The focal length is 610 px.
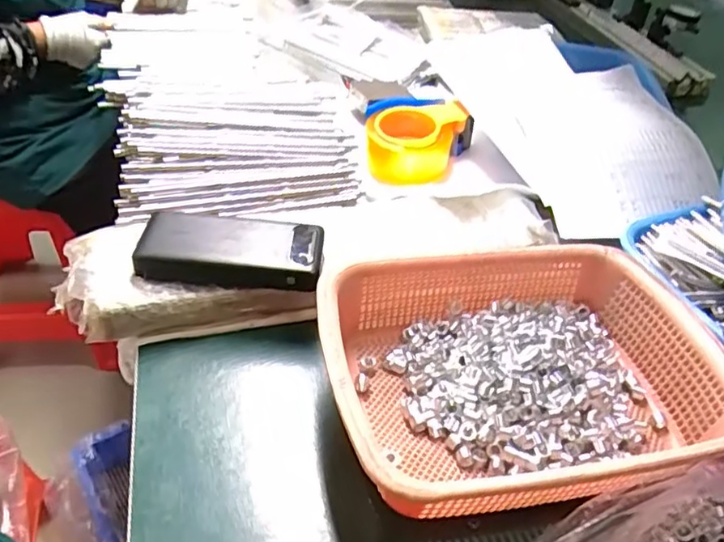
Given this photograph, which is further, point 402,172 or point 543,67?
point 543,67

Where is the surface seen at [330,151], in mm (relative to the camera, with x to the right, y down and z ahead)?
(-35, -131, 670)

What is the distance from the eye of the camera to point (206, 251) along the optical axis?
50.3 cm

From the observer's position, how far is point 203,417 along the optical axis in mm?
458

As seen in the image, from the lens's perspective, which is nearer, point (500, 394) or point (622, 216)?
point (500, 394)

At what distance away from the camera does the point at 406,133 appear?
732 millimetres

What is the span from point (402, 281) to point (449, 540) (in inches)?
7.90

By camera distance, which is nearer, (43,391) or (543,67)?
(543,67)

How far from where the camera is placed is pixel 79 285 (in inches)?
19.28

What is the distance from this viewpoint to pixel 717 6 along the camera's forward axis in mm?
1286

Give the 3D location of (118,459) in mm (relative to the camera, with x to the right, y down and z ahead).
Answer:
(-449, 347, 1131)

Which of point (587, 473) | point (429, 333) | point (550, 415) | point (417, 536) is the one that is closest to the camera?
point (587, 473)

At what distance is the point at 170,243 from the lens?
1.656 ft

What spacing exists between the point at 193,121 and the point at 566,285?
0.418 m

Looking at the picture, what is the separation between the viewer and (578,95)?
30.97 inches

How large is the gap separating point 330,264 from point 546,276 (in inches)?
7.68

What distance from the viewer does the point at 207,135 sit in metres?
0.639

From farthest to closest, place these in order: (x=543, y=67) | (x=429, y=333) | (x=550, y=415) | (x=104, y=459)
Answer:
(x=104, y=459) > (x=543, y=67) > (x=429, y=333) > (x=550, y=415)

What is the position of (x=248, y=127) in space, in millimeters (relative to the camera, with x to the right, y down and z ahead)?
(-123, -155, 663)

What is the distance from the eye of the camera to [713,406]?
44.9cm

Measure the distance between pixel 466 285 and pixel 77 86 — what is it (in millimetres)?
774

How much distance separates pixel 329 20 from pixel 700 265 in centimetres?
77.6

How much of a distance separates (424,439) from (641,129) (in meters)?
0.490
